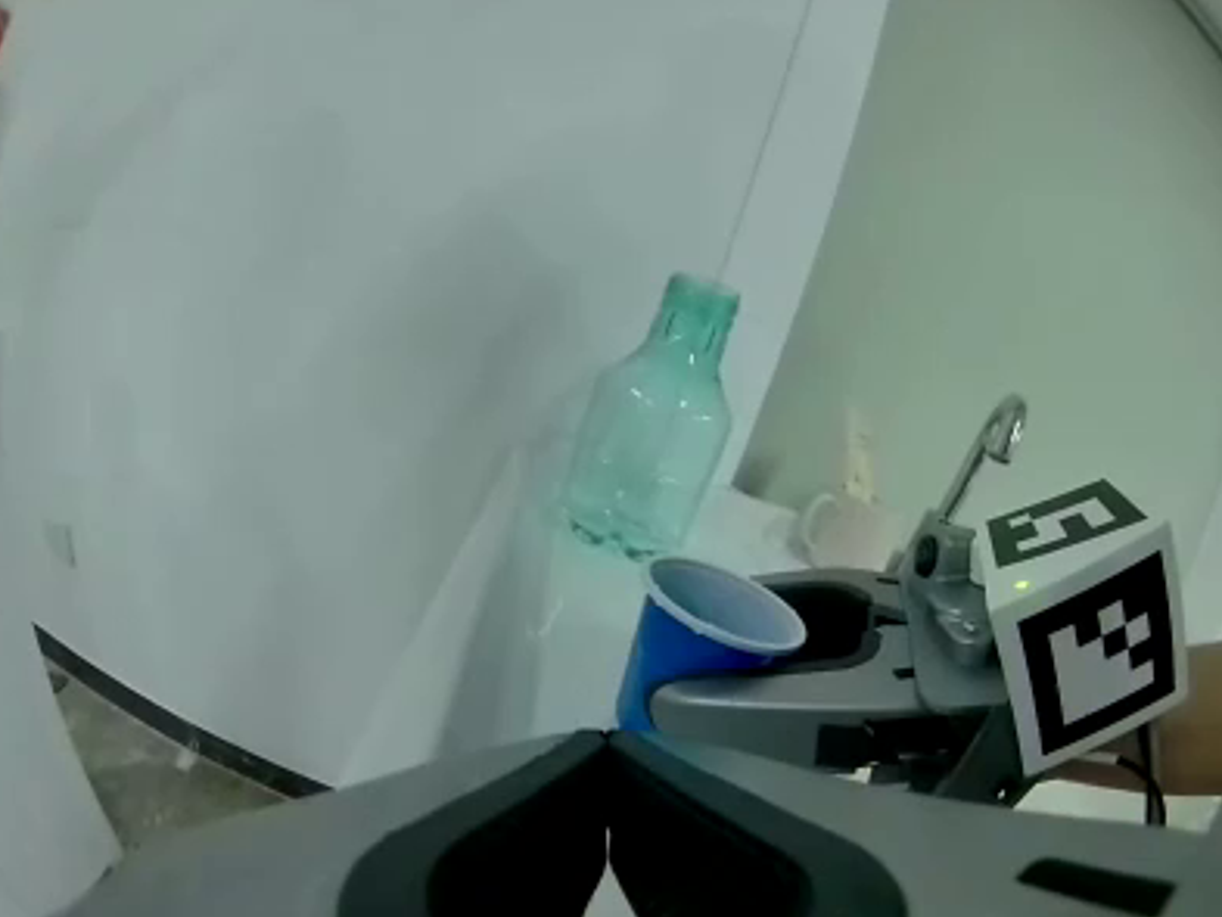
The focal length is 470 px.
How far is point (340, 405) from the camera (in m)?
0.52
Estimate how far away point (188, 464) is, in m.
0.54
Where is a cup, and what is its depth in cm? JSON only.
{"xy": [729, 607], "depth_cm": 21.1}
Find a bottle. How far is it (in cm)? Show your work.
Position in the image: (657, 414)
Endpoints: (595, 394), (725, 437)
Size in the image = √((725 - 595)² + (437 - 394)²) = 137 px
Real size ≈ 11.8 cm
Depth = focal length · real size / size in the image = 470 · 11.8 / 137 = 40.5 cm
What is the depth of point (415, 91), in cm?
41.3
